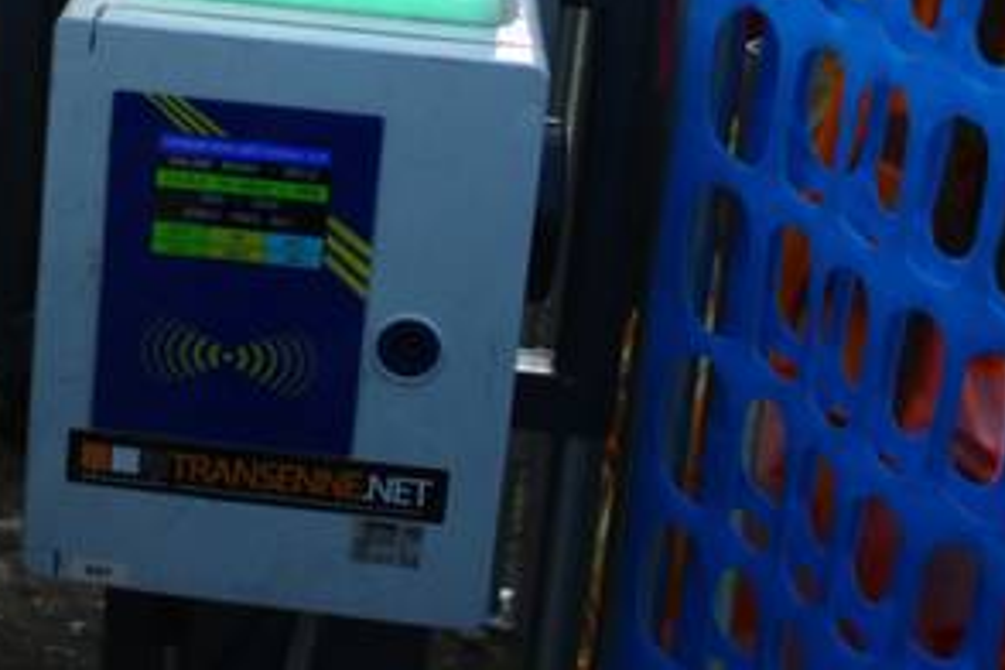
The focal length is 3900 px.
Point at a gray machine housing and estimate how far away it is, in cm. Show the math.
Pixel: (415, 282)
Endpoints: (285, 603), (326, 15)
Size in the image = sqrt((326 - 285)^2 + (603 - 15)^2) = 589 px
True size: about 37.4 cm
Depth = focal length * true size / size in the image = 3900 * 37.4 / 589 = 247.6 cm
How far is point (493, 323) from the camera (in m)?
2.476
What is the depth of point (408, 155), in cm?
244.2
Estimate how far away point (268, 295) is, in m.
2.490
